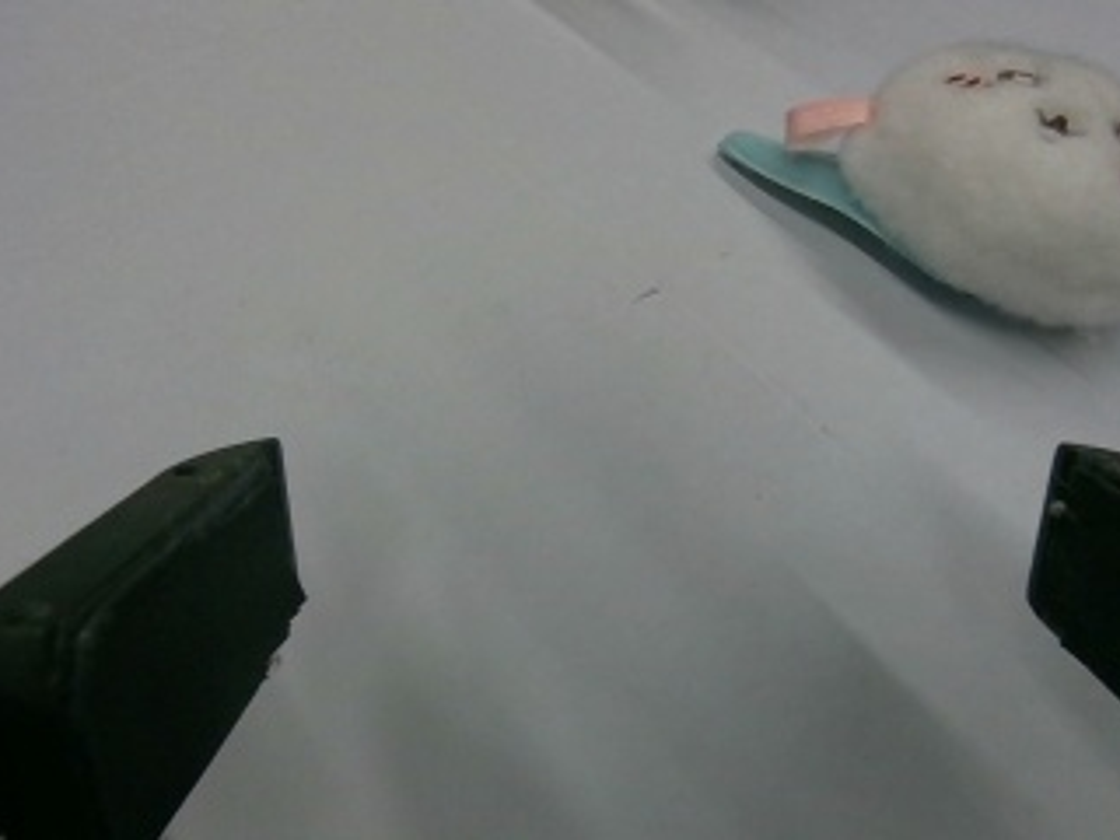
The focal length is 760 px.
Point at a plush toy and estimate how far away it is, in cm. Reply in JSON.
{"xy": [1030, 173], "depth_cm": 12.2}
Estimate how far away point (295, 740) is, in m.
0.106
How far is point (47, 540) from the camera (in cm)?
11.8
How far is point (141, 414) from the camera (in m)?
0.130
